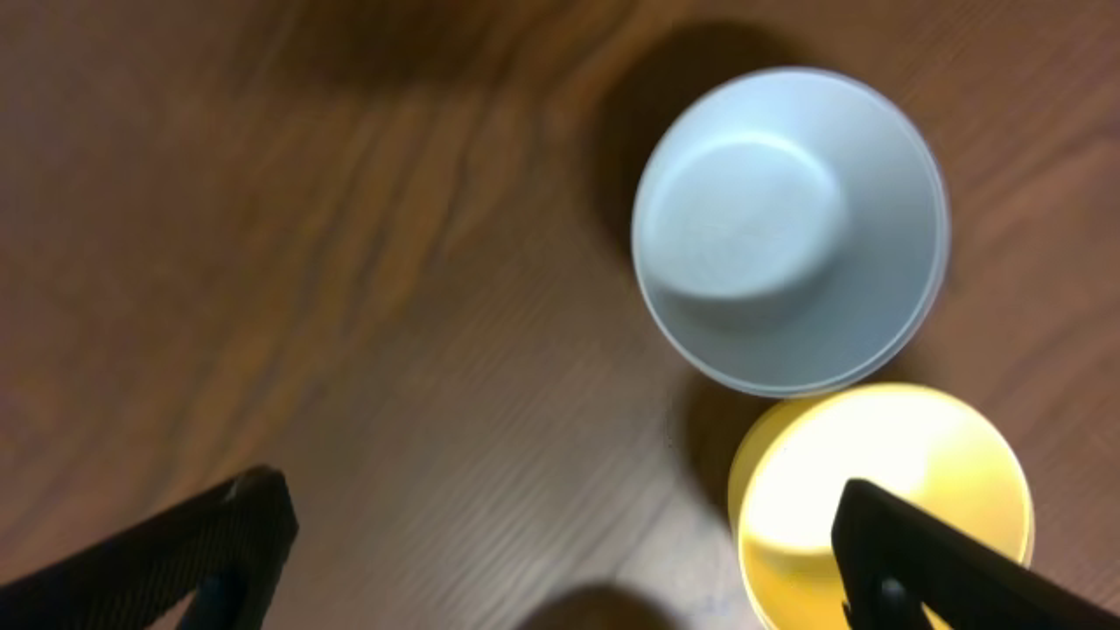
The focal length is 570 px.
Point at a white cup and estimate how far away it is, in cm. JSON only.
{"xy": [791, 235], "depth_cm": 25.4}
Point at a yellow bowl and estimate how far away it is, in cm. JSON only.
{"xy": [893, 434], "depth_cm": 25.6}
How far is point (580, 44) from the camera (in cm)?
24.4
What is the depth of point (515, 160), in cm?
24.7
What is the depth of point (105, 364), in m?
0.247
